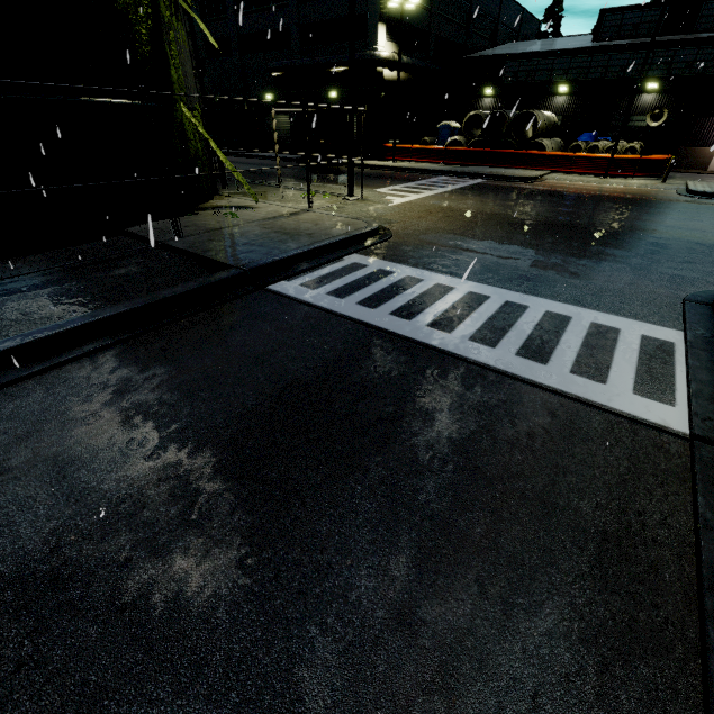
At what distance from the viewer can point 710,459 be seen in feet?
11.2

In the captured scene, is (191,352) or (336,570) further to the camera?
(191,352)

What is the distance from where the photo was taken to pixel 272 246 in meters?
8.41

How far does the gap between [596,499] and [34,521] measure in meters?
4.63

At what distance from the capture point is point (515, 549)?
8.94ft

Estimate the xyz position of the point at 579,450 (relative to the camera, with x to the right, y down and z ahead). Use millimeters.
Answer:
(2212, 927, 3579)

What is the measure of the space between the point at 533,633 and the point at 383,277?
6.36 m

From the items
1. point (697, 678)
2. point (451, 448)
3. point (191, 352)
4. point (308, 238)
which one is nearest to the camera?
point (697, 678)

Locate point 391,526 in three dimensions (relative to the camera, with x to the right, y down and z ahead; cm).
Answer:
(28, 135, 286)

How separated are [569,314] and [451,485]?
453cm

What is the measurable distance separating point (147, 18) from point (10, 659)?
13352 millimetres

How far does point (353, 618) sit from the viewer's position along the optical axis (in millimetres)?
2322

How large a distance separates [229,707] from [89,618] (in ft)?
3.61

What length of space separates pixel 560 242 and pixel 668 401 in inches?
288

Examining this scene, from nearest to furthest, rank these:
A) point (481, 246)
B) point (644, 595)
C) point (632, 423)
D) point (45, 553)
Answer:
point (644, 595) → point (45, 553) → point (632, 423) → point (481, 246)

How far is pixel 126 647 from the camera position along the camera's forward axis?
85.7 inches

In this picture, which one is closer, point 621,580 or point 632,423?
point 621,580

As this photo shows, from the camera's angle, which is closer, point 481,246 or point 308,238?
point 308,238

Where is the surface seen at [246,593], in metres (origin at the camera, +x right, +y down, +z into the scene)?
(-0.75, 1.60, 2.44)

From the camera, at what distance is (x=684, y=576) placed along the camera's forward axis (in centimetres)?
258

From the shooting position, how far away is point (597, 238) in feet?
34.6

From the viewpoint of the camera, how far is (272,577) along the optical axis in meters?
2.53

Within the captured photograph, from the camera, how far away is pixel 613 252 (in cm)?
941
